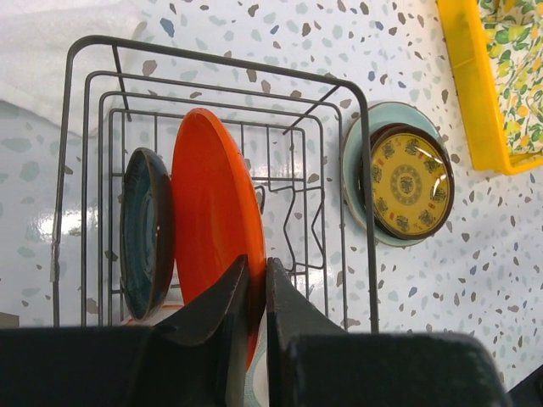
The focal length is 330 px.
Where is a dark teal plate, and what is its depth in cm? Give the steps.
Location: (142, 214)
Opposite edges: (147, 149), (147, 317)
Size in pixels = 317 - 149 = 168 px
Actual size ≈ 12.2 cm
Depth = focal length * actual size / size in pixels = 330 * 12.2 / 168 = 24.0 cm
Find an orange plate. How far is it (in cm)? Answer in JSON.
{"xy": [217, 214], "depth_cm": 20.1}
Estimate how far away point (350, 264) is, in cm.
43.7
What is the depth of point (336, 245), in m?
0.429
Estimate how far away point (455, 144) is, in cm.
53.3
